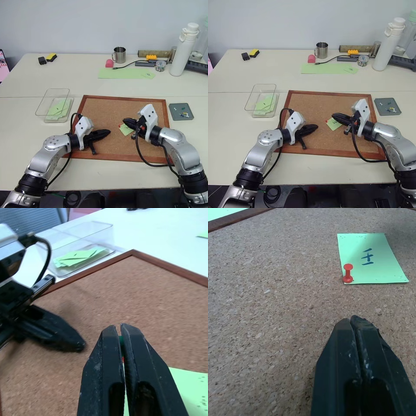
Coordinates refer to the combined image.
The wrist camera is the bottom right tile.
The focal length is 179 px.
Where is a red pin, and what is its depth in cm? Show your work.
Location: (348, 273)
Edge pixels: (348, 263), (348, 283)
Span in pixels = 283 - 263 = 20 px
Physical span ≈ 1.5 cm
Distance = focal length * physical span / span in pixels = 179 * 1.5 / 20 = 13.4 cm
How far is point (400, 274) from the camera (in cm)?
14.8
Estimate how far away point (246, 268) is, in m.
0.143
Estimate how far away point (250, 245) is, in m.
0.166
